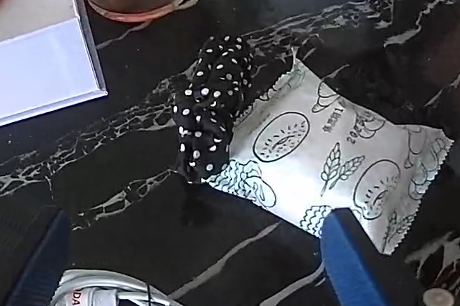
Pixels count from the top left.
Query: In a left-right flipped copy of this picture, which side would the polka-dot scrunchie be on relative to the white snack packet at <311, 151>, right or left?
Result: right
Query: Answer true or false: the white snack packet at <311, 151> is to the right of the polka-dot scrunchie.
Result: true
